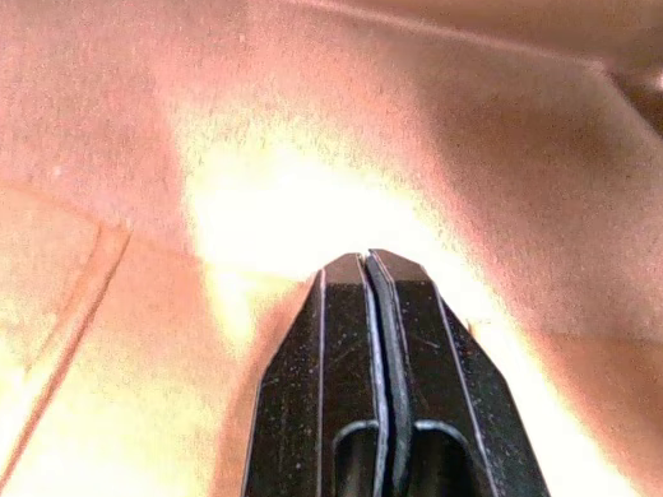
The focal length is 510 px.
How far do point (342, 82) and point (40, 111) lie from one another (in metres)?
0.070

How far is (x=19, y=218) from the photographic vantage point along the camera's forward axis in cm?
9.8

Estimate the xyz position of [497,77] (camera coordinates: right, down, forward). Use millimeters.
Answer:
(44, -46, 134)

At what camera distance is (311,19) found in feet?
0.432

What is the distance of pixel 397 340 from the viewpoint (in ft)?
0.225

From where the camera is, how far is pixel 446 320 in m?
0.072

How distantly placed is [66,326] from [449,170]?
0.088 meters

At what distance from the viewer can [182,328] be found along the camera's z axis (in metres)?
0.092

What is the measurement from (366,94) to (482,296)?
0.188 ft

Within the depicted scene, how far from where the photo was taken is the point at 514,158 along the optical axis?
4.88 inches

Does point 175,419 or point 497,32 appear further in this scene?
point 497,32

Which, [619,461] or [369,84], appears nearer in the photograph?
[619,461]

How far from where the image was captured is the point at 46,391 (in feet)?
0.266

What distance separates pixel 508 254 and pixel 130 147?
86mm

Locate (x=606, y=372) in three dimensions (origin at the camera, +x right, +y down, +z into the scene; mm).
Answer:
(55, 25, 100)

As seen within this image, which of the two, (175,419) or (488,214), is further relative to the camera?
(488,214)

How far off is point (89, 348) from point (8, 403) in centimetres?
1.4

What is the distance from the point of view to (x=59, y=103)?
0.111 m

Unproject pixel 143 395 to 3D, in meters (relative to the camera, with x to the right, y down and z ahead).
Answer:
(-0.032, 0.025, 0.084)

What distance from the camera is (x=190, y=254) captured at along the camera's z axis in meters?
0.099
